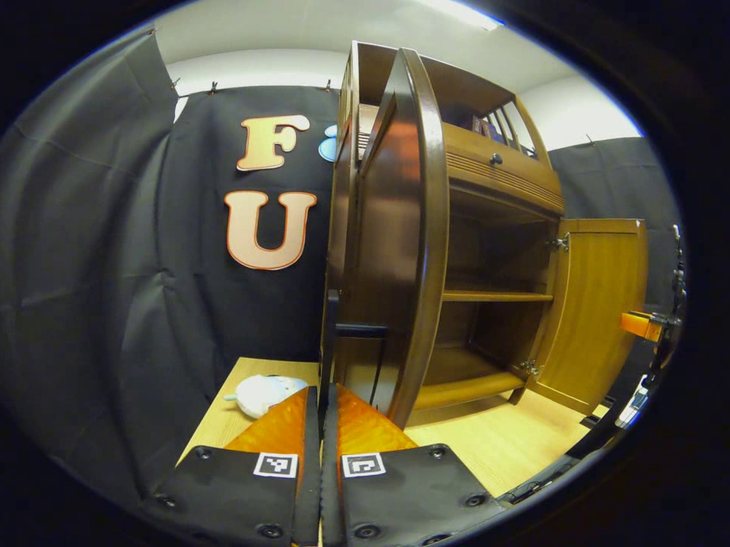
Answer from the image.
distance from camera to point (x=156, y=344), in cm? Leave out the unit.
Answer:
57.5
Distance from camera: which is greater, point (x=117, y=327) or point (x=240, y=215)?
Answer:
point (x=240, y=215)
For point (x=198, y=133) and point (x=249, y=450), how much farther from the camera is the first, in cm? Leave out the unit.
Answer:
62.4
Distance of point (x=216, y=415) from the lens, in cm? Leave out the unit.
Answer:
39.4
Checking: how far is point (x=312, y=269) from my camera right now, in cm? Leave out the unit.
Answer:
87.4
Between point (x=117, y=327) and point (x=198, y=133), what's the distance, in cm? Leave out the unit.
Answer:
92.4
